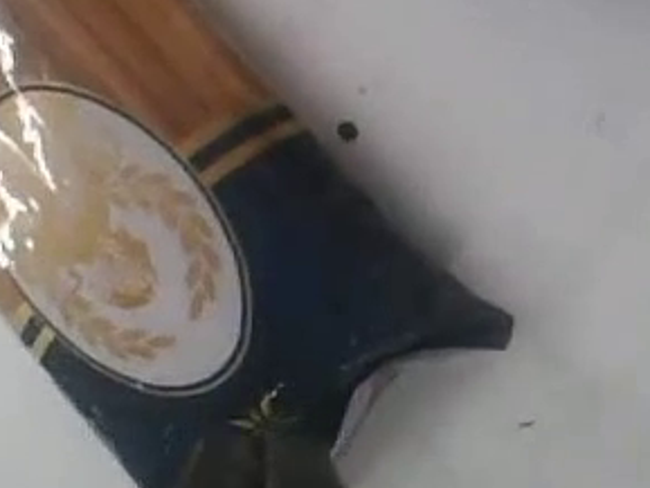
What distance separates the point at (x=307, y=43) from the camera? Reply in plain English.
Close to 24.0 centimetres.
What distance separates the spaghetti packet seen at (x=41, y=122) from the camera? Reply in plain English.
Close to 22.7 centimetres.
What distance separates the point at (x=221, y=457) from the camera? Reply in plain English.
Close to 11.1 centimetres.
